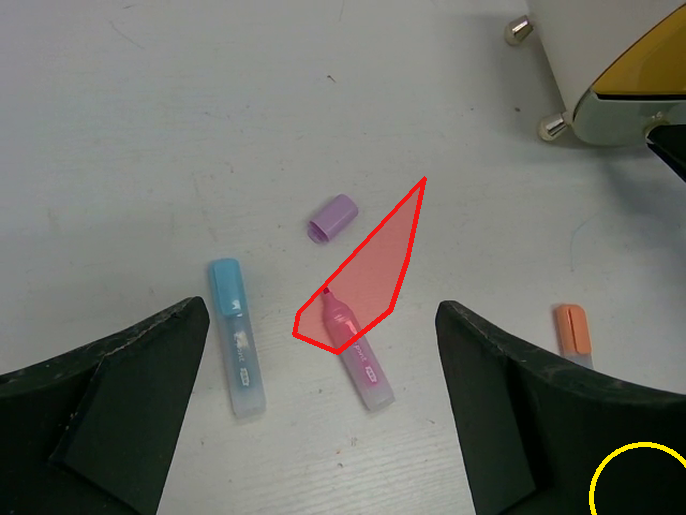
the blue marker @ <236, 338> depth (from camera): 12.3 inches.
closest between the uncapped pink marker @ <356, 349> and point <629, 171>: The uncapped pink marker @ <356, 349>.
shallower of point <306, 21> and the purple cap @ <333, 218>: The purple cap @ <333, 218>.
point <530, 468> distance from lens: 3.1 inches.
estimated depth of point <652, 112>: 14.9 inches.
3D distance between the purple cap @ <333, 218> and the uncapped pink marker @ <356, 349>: 4.2 inches.
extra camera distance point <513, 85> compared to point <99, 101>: 4.3 inches.
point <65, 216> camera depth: 12.6 inches.
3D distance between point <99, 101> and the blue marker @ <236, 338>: 9.2 inches.
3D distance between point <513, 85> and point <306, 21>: 9.3 inches.
